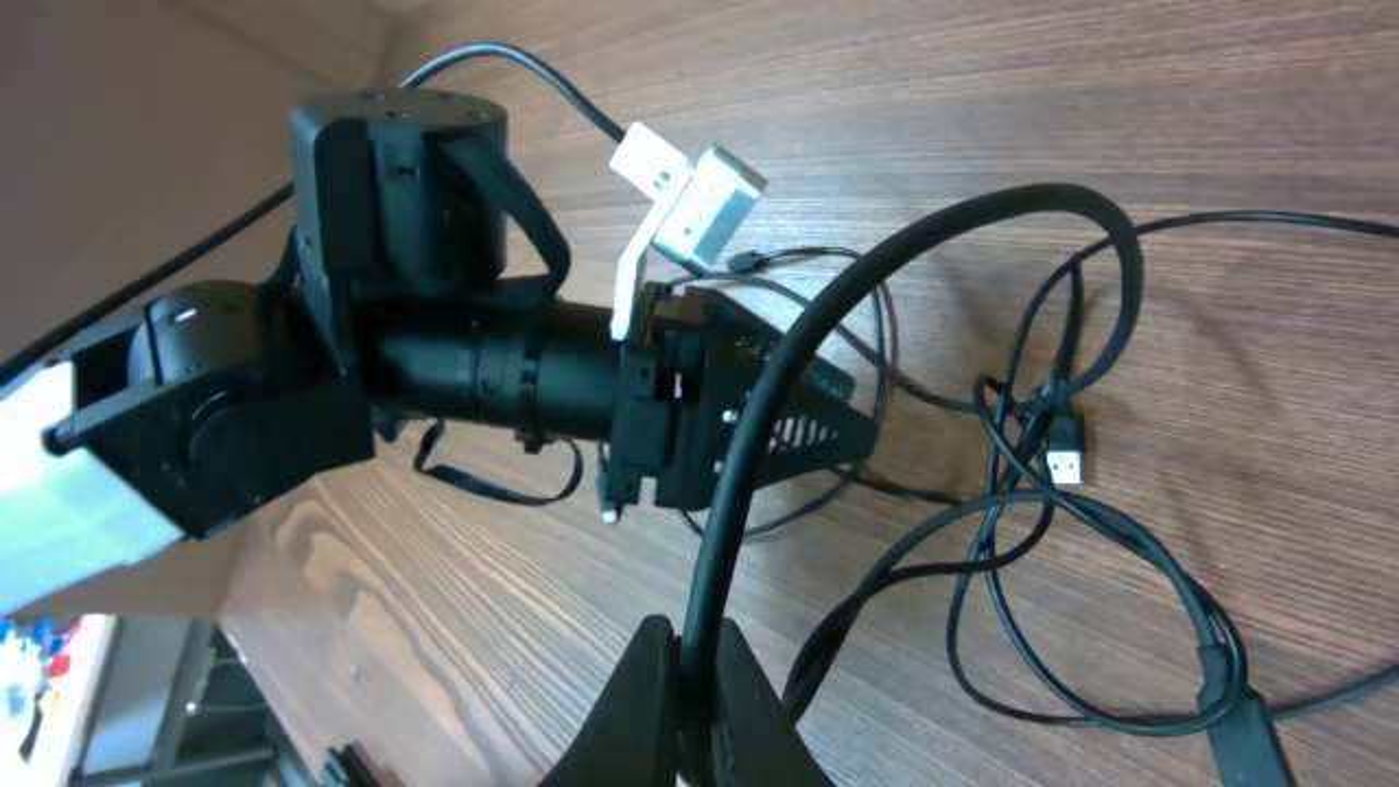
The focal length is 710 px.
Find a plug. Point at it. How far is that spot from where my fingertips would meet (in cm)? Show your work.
Where the fingertips would meet: pixel (690, 652), depth ≈ 9.5 cm
Plug: pixel (1065, 427), depth ≈ 28.6 cm
Ahead = object depth − fingertip depth = 28.6 − 9.5 = 19.1 cm
Right of the fingertips ≈ 15.2 cm
Down from the fingertips ≈ -2.0 cm
Distance = √(ahead² + right² + down²) = √(19.1² + 15.2² + (-2.0)²) = 24.5 cm
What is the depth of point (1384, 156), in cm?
24.4
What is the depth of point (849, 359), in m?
0.364
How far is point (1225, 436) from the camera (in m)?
0.256
